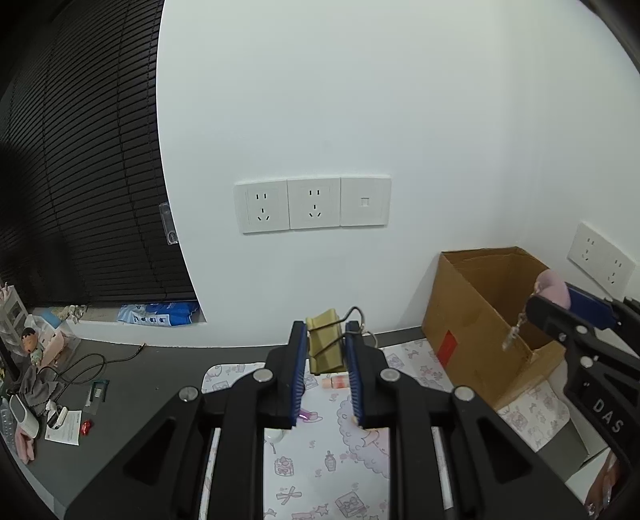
Please report how much more distance separates the camera from the point at (208, 345) than from the point at (229, 171). Answer: I'd say 0.185 m.
Distance of the point at (173, 195) from the lens? Answer: I'd say 0.338 m.
i need the depth for the point at (330, 433) Answer: Roughly 0.359 m.
Give me the depth of the point at (185, 229). Answer: Roughly 0.372 m.
From the camera, how far is the point at (426, 361)? Answer: The point at (426, 361) sits about 0.486 m away.
Compute the depth of the point at (176, 368) in camera coordinates. Answer: That's 0.459 m.
